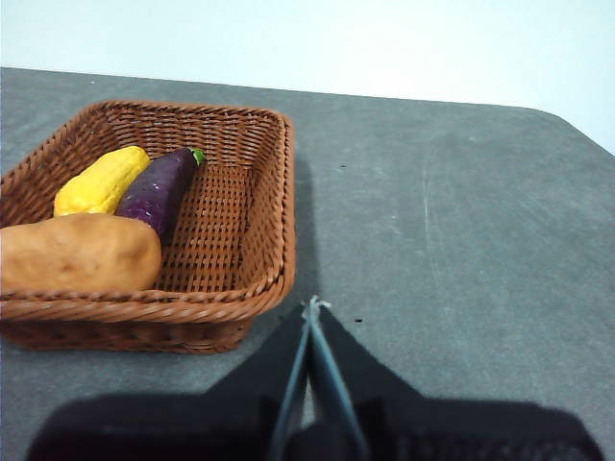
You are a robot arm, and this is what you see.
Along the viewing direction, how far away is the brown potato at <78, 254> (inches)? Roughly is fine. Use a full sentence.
The distance between the lens and the brown potato at <78, 254> is 9 inches.
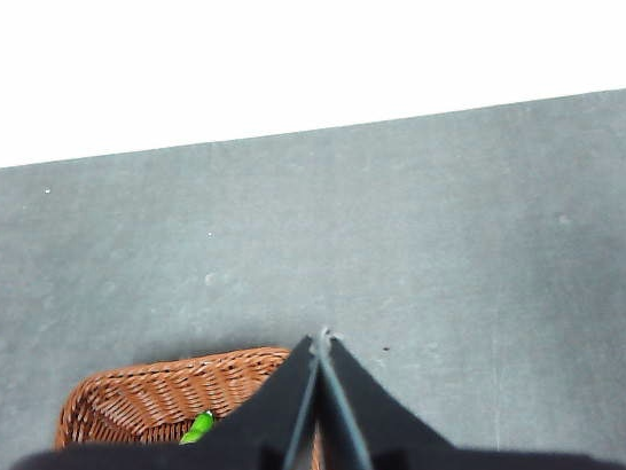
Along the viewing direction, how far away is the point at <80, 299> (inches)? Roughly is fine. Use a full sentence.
The distance between the lens and the point at <80, 299> is 20 inches.
